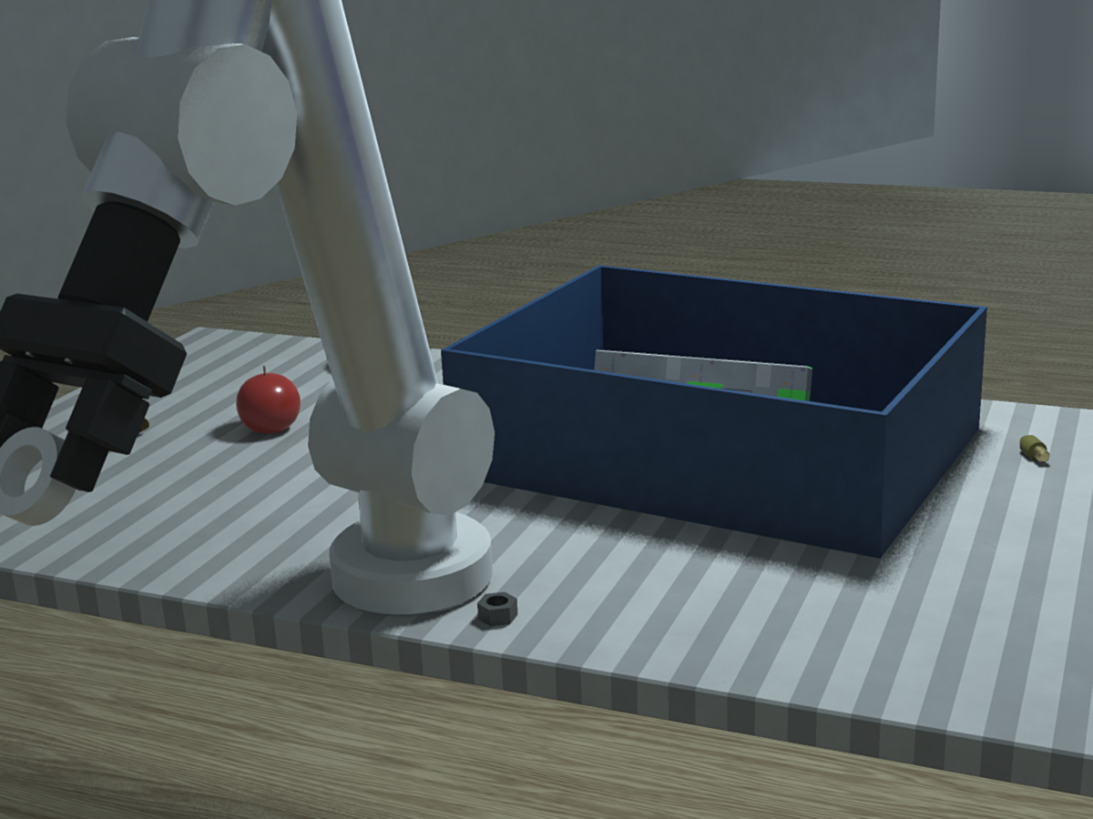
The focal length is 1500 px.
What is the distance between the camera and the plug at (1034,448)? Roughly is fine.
1.33 m

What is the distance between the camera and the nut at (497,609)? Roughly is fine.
1.09 m

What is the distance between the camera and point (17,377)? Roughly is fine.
0.88 m

